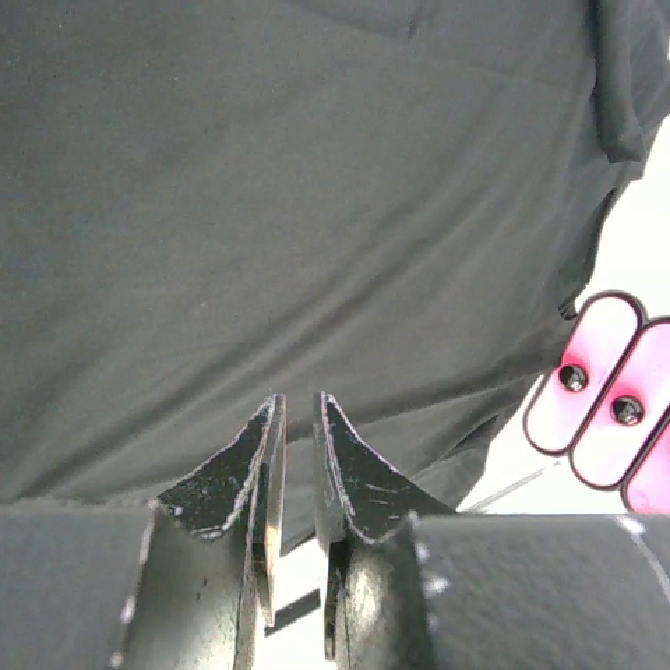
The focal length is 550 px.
Moving straight along its axis, the tool tip reaches the level of the black cloth seen at x=141, y=219 after 10.2 centimetres.
In the left-right direction, the black cloth seen at x=141, y=219 is displaced from the claw by 6.5 centimetres left.
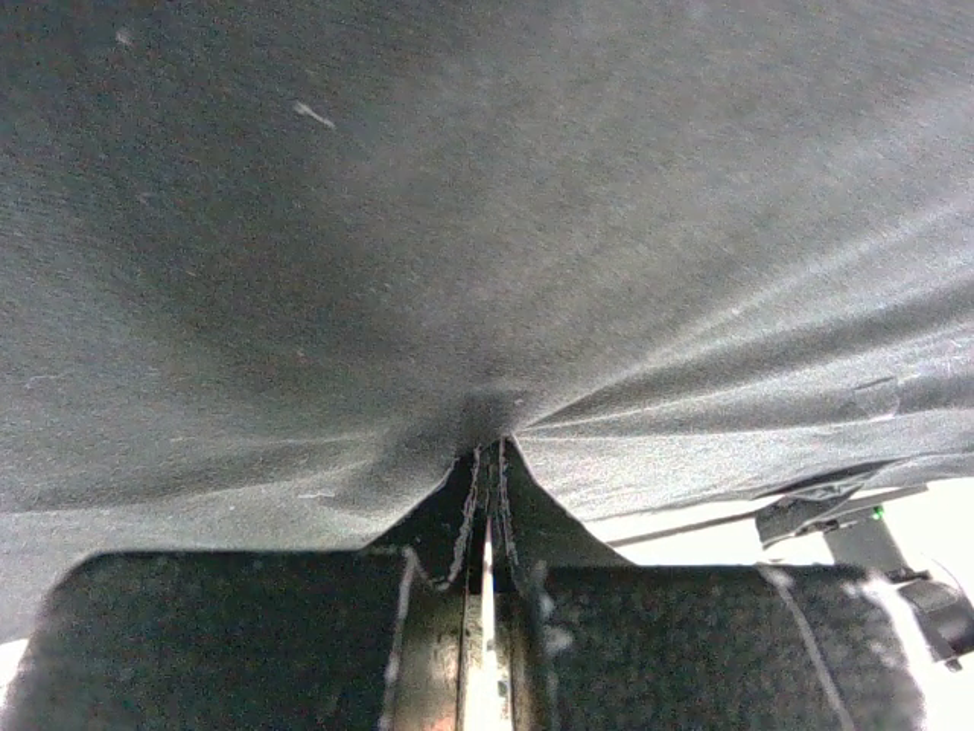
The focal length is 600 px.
In the left-right direction, the black cloth seen at x=326, y=247 is displaced from the claw by 2.0 centimetres left.
